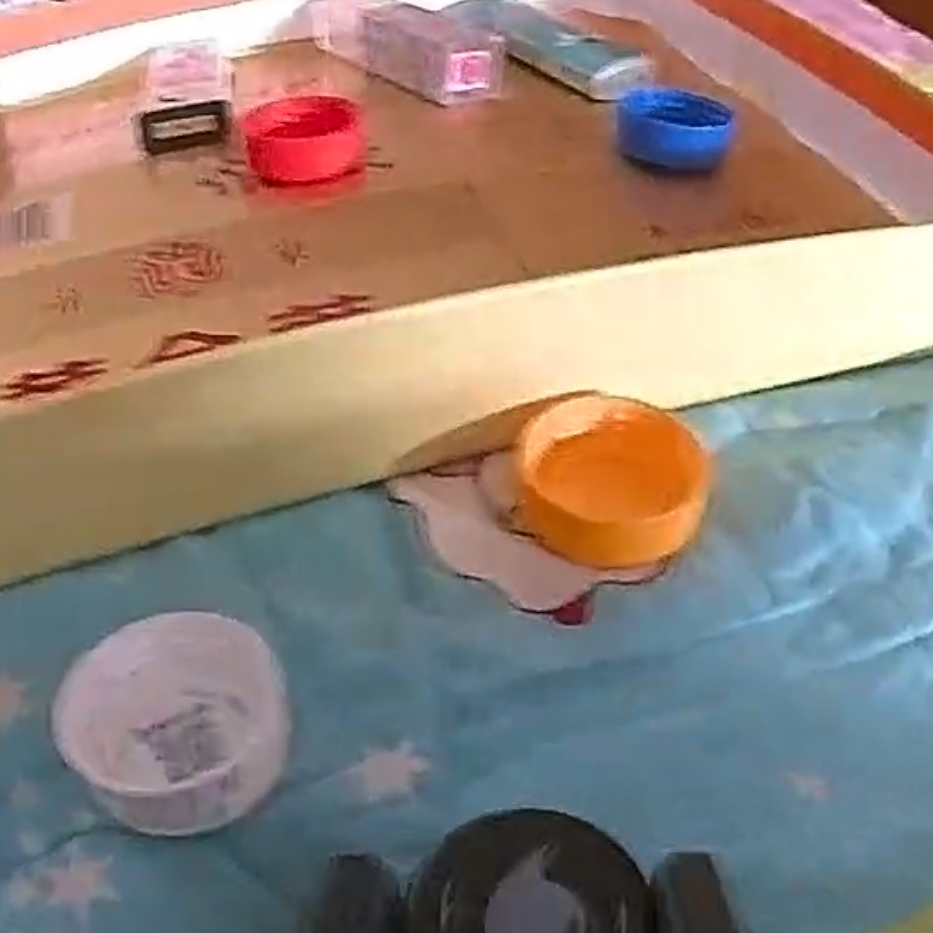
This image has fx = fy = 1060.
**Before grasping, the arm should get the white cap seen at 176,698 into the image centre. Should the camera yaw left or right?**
left

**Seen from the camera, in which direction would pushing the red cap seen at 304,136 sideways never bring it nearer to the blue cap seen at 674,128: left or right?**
left

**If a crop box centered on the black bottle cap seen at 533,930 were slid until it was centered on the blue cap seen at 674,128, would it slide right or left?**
right

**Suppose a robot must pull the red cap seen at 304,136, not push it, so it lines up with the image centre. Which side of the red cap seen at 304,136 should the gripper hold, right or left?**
right

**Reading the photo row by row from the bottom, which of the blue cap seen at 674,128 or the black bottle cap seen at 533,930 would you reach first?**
the black bottle cap

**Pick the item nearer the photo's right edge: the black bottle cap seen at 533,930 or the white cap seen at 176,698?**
the black bottle cap

